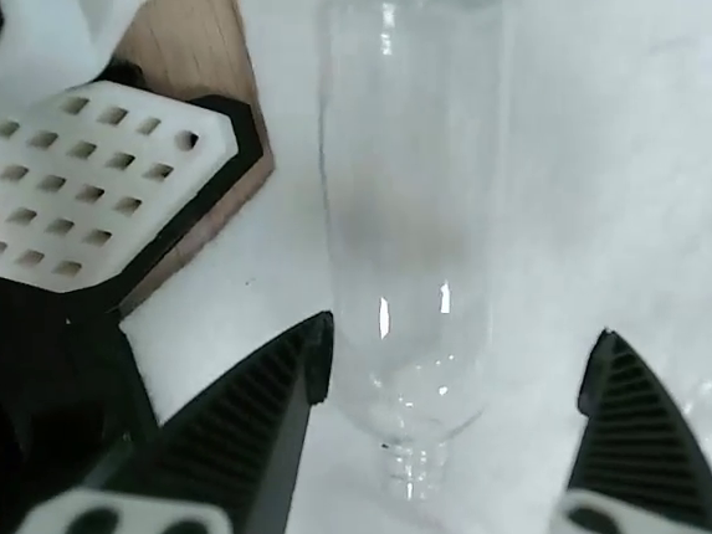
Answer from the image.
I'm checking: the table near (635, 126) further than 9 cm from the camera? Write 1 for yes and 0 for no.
1
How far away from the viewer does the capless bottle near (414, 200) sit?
Approx. 15.4 cm
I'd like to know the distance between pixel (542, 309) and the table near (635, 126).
Approx. 5.4 cm
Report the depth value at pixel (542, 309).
Approx. 15.4 cm
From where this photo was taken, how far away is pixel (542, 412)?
Approx. 15.8 cm
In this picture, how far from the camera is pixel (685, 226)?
Approx. 14.8 cm
